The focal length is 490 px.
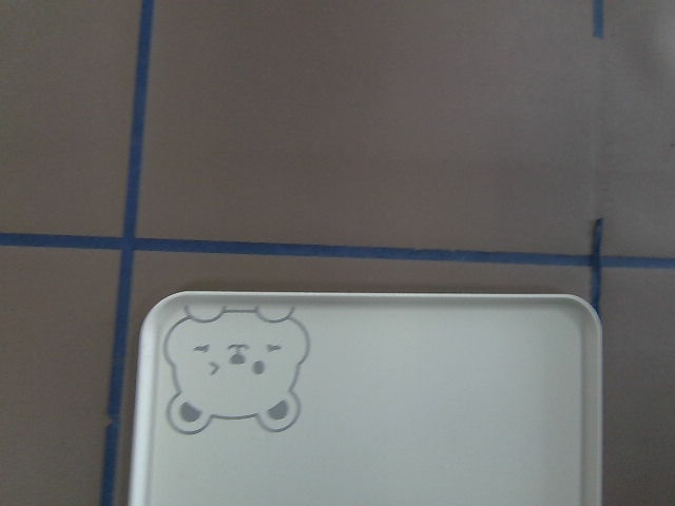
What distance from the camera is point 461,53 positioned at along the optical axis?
0.439 meters

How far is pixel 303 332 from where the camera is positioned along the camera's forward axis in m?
0.401

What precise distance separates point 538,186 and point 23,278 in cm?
43.4

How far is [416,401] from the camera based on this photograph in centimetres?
40.9

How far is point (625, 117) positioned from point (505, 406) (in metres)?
0.289

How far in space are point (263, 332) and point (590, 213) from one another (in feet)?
1.015

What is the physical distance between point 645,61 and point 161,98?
44.4 centimetres

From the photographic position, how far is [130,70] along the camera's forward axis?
15.76 inches

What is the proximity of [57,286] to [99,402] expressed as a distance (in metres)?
0.096

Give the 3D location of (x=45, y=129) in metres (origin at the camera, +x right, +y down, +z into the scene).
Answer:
(-0.232, -0.101, 0.388)

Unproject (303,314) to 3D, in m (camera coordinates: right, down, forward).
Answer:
(-0.029, 0.048, 0.402)

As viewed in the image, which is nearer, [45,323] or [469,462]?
[45,323]

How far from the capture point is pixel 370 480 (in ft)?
1.308

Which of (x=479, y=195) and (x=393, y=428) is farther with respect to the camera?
(x=479, y=195)

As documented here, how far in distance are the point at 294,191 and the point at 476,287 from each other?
6.93 inches

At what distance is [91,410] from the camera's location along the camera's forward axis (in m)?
0.376

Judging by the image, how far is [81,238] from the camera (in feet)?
1.265

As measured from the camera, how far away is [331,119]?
41.9 centimetres

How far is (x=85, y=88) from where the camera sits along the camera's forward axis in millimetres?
395

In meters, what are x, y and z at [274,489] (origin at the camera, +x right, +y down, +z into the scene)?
(-0.050, 0.185, 0.388)
